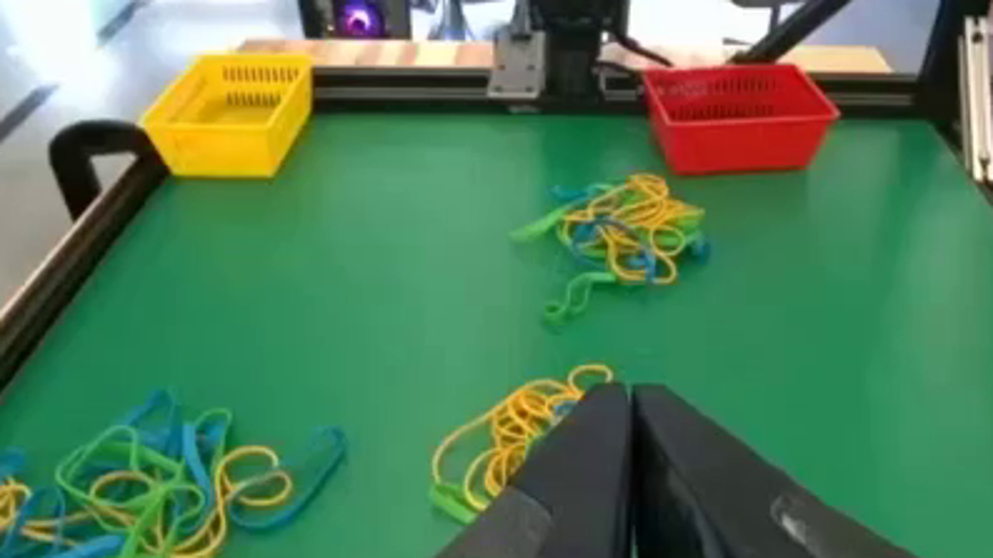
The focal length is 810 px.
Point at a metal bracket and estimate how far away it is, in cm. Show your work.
Location: (981, 163)
Endpoints: (970, 18), (982, 180)
Apparent span = sqrt((982 - 970)^2 + (180 - 18)^2) = 162 px
Actual span: about 14.7 cm
Depth = focal length * actual span / apparent span = 810 * 14.7 / 162 = 73.5 cm
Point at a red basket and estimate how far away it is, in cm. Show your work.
Location: (741, 133)
Endpoints: (650, 122), (835, 116)
Apparent span = sqrt((835 - 650)^2 + (122 - 116)^2) = 185 px
Actual span: about 15.5 cm
Depth = focal length * actual span / apparent span = 810 * 15.5 / 185 = 67.9 cm
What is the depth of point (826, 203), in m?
0.677
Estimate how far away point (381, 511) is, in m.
0.438
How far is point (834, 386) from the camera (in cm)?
51.3
